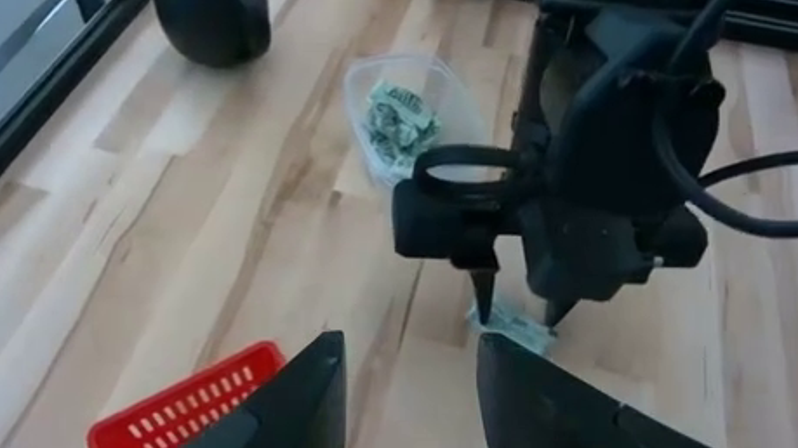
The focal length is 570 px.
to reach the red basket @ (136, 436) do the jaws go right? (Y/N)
N.
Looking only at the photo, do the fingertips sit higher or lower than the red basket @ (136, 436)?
Higher.
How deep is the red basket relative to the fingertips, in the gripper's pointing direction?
Approx. 0.171 metres.
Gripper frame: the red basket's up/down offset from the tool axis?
0.151 metres down.
